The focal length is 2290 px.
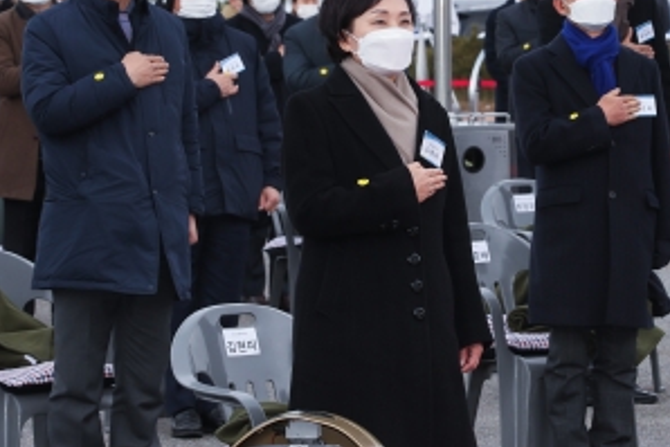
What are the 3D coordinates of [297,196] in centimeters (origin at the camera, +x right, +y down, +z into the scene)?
(-9, -7, 587)

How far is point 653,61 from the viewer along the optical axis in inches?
342

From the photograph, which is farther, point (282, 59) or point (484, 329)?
point (282, 59)

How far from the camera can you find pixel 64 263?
294 inches

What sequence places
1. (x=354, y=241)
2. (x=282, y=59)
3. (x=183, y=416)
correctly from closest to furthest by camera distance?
(x=354, y=241)
(x=183, y=416)
(x=282, y=59)

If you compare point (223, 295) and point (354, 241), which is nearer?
point (354, 241)

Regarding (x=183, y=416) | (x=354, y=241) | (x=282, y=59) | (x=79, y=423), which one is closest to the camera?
(x=354, y=241)

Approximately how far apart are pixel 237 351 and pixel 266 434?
186 centimetres

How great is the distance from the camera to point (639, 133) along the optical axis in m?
8.45

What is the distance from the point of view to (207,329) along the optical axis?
7.10 m

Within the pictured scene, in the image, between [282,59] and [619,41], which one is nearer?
[619,41]

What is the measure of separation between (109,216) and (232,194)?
2602 mm

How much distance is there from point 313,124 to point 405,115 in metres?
0.25

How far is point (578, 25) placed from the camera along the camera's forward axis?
8489 millimetres

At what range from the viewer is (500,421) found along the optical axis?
9412mm

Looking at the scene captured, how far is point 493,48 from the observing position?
14.5 meters

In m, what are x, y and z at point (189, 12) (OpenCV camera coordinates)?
(-0.64, -0.92, 10.02)

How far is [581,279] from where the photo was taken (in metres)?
8.28

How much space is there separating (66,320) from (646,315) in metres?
2.16

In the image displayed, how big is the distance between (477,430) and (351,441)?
15.2 ft

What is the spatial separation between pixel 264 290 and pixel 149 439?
6044mm

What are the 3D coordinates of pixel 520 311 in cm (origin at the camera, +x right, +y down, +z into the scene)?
(73, 35, 907)

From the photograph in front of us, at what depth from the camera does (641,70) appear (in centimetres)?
851
